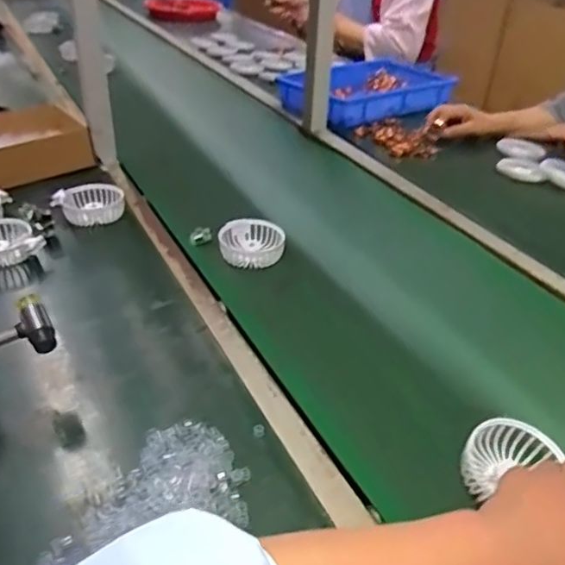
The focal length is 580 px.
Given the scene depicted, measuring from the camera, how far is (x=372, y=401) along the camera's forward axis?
0.721 meters

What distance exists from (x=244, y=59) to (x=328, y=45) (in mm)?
603

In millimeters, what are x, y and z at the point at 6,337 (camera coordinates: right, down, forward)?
(-261, 52, 541)

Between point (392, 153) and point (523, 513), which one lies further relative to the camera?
point (392, 153)

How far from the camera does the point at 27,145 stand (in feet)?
3.115

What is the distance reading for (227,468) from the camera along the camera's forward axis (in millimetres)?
500

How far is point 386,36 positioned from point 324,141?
50.5 centimetres

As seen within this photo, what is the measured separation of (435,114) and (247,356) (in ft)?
2.523

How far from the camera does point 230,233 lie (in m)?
0.818

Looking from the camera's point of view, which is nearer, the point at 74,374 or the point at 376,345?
the point at 74,374

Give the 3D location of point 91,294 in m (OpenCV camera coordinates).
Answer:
(-0.237, 0.015, 0.713)

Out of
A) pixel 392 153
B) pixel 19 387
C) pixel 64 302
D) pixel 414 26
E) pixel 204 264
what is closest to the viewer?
pixel 19 387

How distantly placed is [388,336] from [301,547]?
408mm

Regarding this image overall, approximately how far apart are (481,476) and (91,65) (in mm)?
802

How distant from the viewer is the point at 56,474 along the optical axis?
511mm

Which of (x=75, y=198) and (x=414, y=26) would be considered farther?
(x=414, y=26)

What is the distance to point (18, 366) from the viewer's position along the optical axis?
2.001ft

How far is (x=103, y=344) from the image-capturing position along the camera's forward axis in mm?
636

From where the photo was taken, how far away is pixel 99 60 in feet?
2.988

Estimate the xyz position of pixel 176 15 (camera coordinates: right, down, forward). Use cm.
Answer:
(-40.9, -102.4, 224.0)

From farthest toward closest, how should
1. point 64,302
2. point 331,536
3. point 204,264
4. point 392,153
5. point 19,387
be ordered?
point 392,153
point 204,264
point 64,302
point 19,387
point 331,536

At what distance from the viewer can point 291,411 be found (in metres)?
0.575

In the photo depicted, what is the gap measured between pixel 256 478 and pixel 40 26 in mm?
2027
